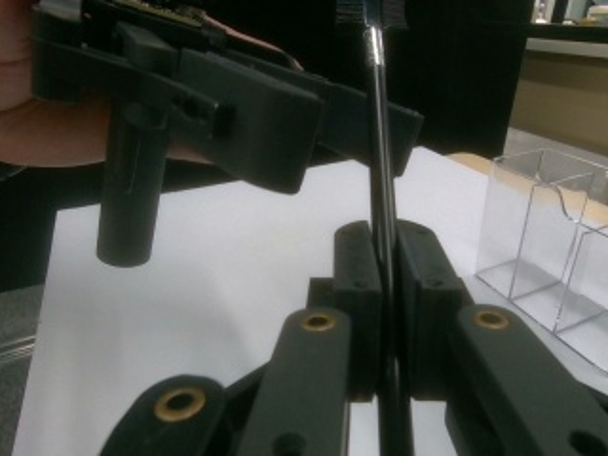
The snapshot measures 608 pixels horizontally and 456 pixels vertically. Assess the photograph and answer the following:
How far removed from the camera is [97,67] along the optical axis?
0.103 m

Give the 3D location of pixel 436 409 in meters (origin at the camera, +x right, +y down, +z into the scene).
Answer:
(0.074, 0.102, 0.225)

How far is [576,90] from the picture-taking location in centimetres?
149.0

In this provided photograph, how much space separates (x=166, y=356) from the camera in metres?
0.276

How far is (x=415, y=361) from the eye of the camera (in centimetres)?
7.6

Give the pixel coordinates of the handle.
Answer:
[379,171]

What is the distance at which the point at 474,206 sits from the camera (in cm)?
44.3

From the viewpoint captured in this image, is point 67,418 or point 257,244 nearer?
point 67,418

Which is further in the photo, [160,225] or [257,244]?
[160,225]

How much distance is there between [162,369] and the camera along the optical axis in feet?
0.876

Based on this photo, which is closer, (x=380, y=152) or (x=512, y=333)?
(x=512, y=333)

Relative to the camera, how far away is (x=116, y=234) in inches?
8.43

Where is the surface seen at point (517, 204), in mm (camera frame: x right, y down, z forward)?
(147, -16, 271)

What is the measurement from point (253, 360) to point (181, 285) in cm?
10.7

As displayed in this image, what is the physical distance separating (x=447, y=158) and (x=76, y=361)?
0.499 m

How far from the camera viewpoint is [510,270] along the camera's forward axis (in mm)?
292

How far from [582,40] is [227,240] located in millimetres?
1652

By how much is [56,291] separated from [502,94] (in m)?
1.285
